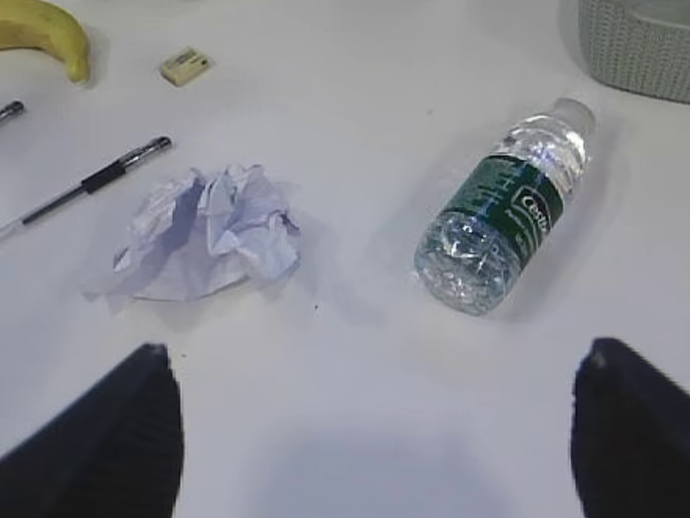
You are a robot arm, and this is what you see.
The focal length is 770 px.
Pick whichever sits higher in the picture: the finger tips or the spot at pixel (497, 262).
the spot at pixel (497, 262)
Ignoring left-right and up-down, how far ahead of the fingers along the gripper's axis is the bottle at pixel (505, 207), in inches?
about 11.7 in
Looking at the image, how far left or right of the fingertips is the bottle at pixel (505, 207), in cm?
right by 8.2 cm
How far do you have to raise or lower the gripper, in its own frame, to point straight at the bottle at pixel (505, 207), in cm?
down by 11.3 cm
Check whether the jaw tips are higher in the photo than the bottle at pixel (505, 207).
no
